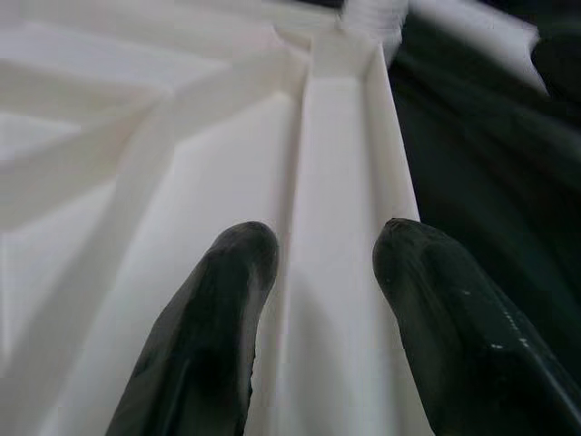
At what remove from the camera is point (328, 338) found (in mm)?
122

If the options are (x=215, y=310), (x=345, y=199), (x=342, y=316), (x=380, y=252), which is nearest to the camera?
(x=215, y=310)

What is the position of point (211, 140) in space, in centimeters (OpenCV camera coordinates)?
(-4.5, -4.2, 19.7)

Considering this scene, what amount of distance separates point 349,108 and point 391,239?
163mm

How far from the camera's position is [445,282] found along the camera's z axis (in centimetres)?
6.5

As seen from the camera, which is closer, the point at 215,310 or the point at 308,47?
the point at 215,310

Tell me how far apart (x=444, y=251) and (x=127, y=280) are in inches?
4.32

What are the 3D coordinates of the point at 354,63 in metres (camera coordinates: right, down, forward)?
(0.039, -0.104, 0.245)

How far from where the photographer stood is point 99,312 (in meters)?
0.121

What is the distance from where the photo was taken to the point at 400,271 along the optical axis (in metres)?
0.081

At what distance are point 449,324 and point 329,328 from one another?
0.068m

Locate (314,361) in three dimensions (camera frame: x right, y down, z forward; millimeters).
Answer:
(6, 45, 115)

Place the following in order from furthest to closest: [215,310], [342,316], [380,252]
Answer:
[342,316] > [380,252] > [215,310]

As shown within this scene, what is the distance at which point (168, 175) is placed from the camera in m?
0.171

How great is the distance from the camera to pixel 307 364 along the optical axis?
113 mm

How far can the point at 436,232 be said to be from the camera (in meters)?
0.081

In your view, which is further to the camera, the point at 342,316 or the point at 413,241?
the point at 342,316

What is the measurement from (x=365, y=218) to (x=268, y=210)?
0.044 meters

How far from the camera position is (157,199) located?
16.1cm

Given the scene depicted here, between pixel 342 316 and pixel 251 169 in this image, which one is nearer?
pixel 342 316

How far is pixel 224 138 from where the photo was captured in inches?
7.91

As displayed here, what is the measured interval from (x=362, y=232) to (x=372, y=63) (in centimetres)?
13.7
